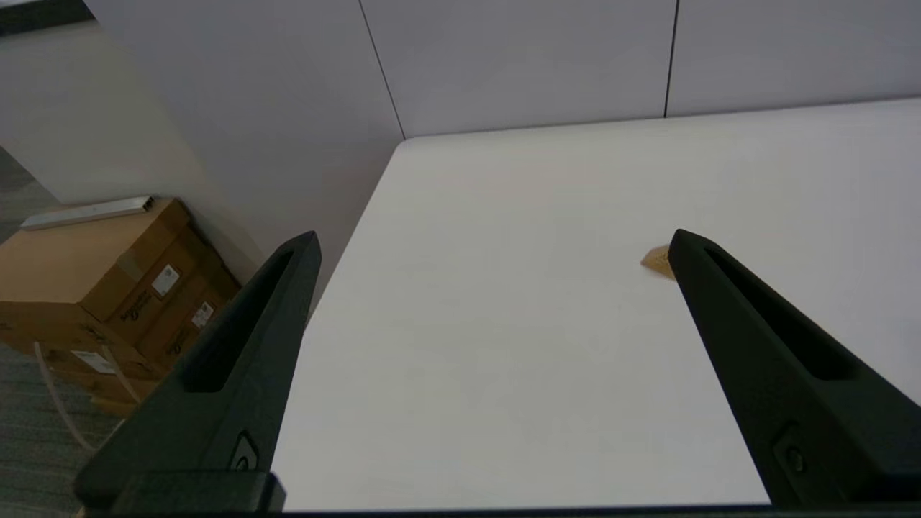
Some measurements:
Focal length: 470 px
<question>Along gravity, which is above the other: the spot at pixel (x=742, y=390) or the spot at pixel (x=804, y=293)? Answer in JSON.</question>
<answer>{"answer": "spot at pixel (x=742, y=390)"}</answer>
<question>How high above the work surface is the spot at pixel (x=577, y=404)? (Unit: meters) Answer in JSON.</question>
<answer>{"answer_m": 0.000}</answer>
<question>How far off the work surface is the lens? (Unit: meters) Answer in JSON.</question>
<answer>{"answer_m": 0.373}</answer>
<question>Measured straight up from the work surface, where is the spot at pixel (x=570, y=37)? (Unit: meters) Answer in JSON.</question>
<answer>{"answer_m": 0.124}</answer>
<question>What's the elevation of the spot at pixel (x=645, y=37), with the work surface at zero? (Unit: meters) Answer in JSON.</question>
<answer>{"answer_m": 0.114}</answer>
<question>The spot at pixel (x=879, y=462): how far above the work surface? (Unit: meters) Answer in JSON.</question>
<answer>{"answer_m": 0.300}</answer>
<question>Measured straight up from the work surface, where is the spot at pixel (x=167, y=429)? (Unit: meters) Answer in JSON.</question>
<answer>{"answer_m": 0.319}</answer>
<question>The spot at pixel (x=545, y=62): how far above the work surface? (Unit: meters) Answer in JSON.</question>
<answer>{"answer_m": 0.095}</answer>
